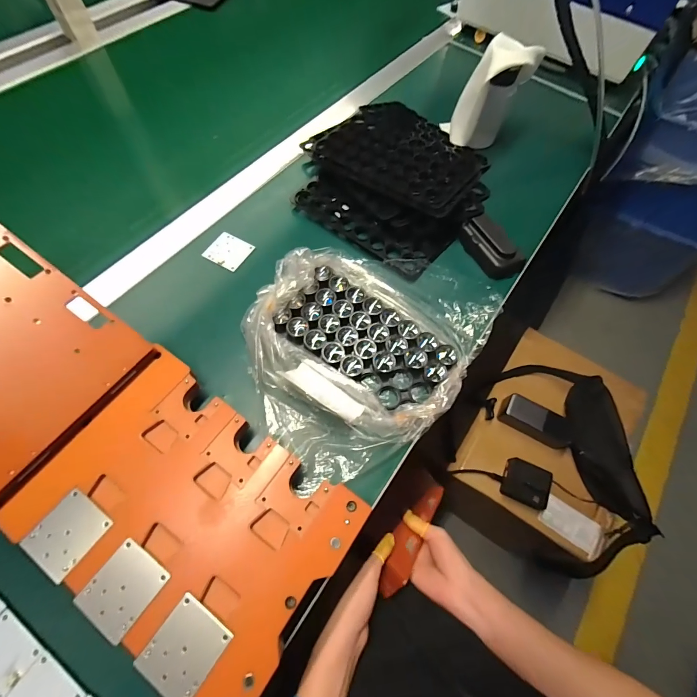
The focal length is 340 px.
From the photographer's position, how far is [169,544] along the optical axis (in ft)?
0.840

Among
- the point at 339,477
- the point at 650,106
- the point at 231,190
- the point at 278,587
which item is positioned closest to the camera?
the point at 278,587

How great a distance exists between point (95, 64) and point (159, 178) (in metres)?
0.236

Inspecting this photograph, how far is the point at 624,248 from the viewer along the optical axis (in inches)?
57.13

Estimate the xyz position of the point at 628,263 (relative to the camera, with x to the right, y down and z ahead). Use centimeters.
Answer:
(121.7, -36.8, 147.5)

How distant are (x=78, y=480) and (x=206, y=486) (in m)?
0.098

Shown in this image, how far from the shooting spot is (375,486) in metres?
0.312

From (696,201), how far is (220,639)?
1468 millimetres

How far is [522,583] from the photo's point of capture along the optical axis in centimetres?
90.2

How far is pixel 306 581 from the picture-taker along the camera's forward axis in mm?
249

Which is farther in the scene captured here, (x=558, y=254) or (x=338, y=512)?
(x=558, y=254)

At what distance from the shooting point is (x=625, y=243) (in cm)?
143.2

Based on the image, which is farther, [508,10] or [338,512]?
[508,10]

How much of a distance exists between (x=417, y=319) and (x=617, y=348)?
140.3cm

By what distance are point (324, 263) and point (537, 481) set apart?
572mm

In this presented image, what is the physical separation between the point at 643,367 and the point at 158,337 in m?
1.696

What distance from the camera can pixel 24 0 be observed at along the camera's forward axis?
2.614 ft

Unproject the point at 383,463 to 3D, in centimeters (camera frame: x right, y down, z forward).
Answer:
(3.2, 10.7, 31.6)

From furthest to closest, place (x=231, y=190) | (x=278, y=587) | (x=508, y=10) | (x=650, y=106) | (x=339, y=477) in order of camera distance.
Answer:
1. (x=650, y=106)
2. (x=508, y=10)
3. (x=231, y=190)
4. (x=339, y=477)
5. (x=278, y=587)

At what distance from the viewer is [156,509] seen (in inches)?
10.41

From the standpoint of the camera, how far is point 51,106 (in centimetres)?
63.9

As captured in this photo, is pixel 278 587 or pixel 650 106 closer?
pixel 278 587

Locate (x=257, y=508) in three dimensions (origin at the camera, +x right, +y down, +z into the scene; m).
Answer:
(-0.072, 0.126, 0.268)
